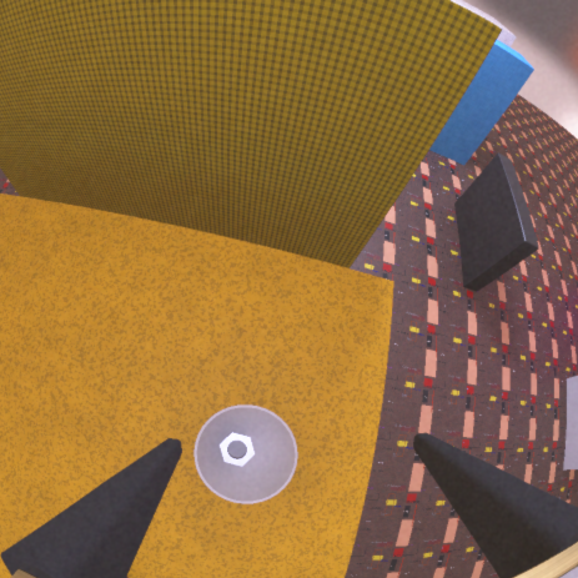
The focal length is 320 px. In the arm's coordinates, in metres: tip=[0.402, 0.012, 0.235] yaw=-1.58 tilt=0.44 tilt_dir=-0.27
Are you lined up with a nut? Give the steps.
Nut: at (236, 460)
Where the gripper would land: (257, 430)
Gap right in the image ≈ -0.027 m
Gap up in the image ≈ -0.037 m
Image right, in the arm's axes = (cos(yaw), sin(yaw)) = (cos(-1.58), sin(-1.58)) = (-0.009, -1.000)
Image up, in the arm's axes = (-sin(yaw), cos(yaw)) = (1.000, -0.009)
Move = gap right × image right + gap up × image up = -0.027 × (-0.009, -1.000) + (-0.037) × (1.000, -0.009) = (-0.037, 0.027) m
Goal = tip + move = (0.402, 0.012) + (-0.037, 0.027) = (0.365, 0.039) m
Distance to move = √((-0.037)² + 0.027²) = 0.046 m
Lined up (within 0.02 m)? 0.046 ≥ 0.02, so no
